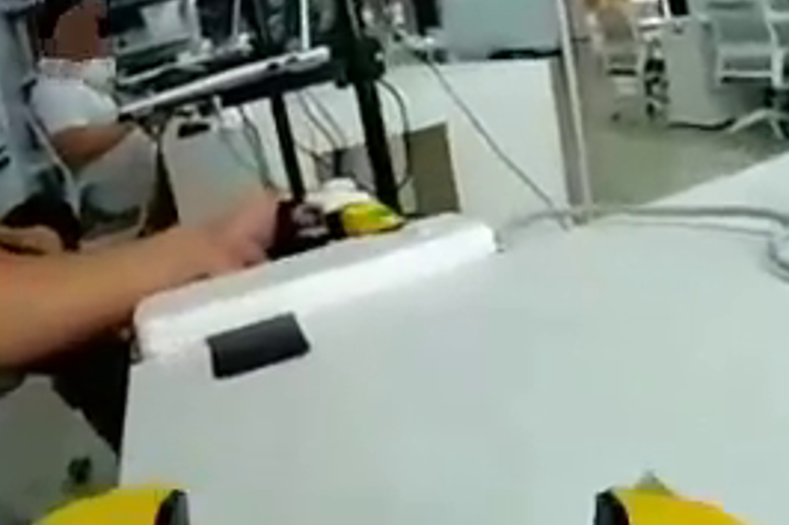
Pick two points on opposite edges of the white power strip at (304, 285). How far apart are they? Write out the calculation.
True span ≈ 22.0 cm
Edges: (136, 335), (489, 231)
Span in pixels = √((489 - 136)² + (335 - 231)²) = 368 px
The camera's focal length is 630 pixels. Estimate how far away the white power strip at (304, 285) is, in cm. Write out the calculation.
Distance = focal length × true span / span in pixels = 630 × 22.0 / 368 = 37.7 cm
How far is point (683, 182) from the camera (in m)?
2.86
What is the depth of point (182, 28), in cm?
430.9
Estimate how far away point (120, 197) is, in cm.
200.5
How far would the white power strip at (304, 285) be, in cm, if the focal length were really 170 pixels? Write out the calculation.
Distance = focal length × true span / span in pixels = 170 × 22.0 / 368 = 10.2 cm
